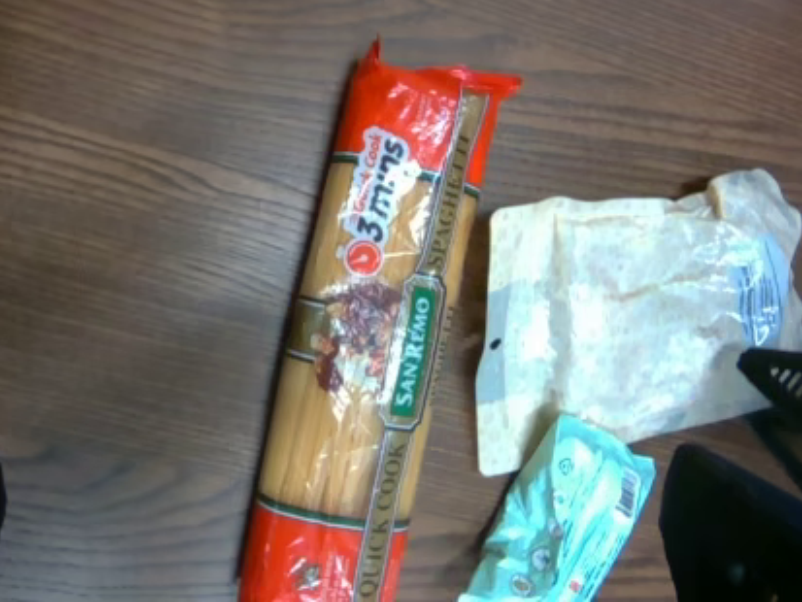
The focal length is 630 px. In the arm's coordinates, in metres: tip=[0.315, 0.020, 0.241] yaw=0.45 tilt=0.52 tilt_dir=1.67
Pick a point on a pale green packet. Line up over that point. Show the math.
Pale green packet: at (583, 484)
Spot straight below the gripper: (231, 329)
Error right in the image ≈ 0.191 m
Error up in the image ≈ -0.083 m
Image right, in the arm's axes = (cos(yaw), sin(yaw)) = (cos(0.45), sin(0.45)) = (0.900, 0.435)
Image up, in the arm's axes = (-sin(yaw), cos(yaw)) = (-0.435, 0.900)
Move = error right × image right + error up × image up = 0.191 × (0.900, 0.435) + (-0.083) × (-0.435, 0.900) = (0.208, 0.008) m
New position = tip + move = (0.315, 0.020) + (0.208, 0.008) = (0.523, 0.028) m
Distance to move = √(0.208² + 0.008²) = 0.208 m
Lined up to begin with (within 0.02 m)? 0.208 ≥ 0.02, so no
